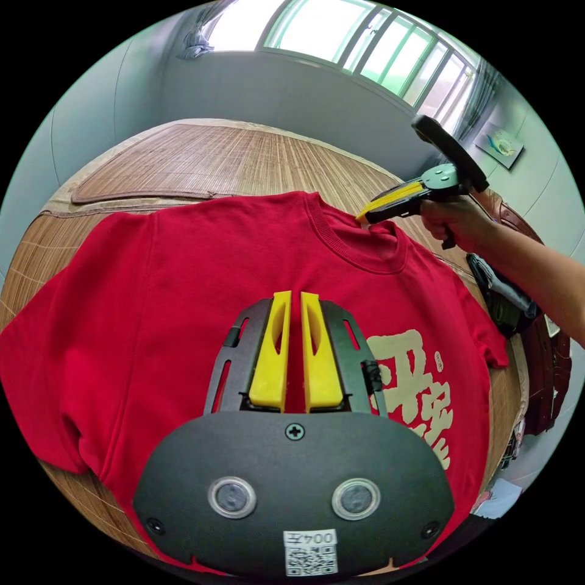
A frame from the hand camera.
Input: How far back from the lens is the point at (333, 177) in m? Return JSON.
Output: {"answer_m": 0.39}
Input: Is the point at (330, 202) nearer the camera than the point at (173, 378), or is it the reverse? Return JSON.
Output: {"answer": "point at (173, 378)"}
Input: the depth at the point at (158, 250) in m? Return JSON.
Output: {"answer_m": 0.14}
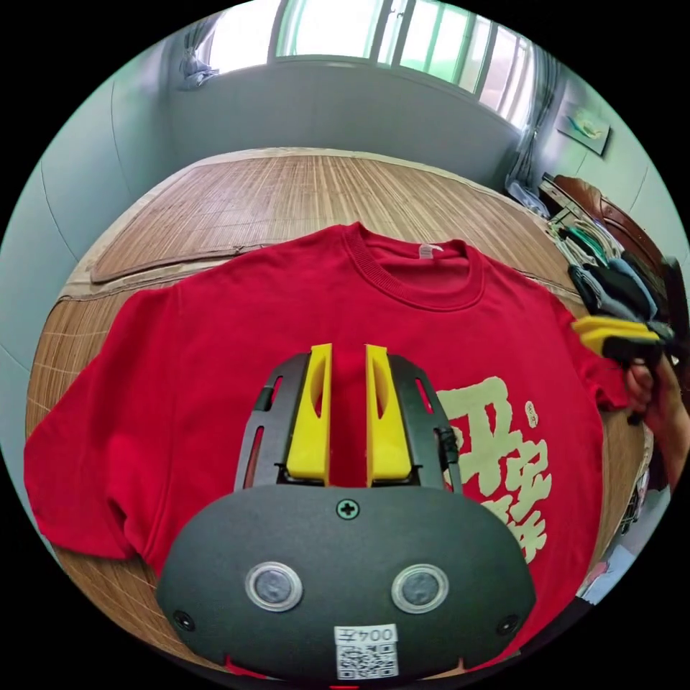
Input: How far back from the lens is the point at (328, 198) in m? Return JSON.
Output: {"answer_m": 0.33}
Input: Is the point at (256, 270) nearer the camera than the point at (443, 272), or is it the reverse? Return JSON.
Output: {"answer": "point at (256, 270)"}
Input: the depth at the point at (512, 422) in m? Return JSON.
Output: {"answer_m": 0.16}
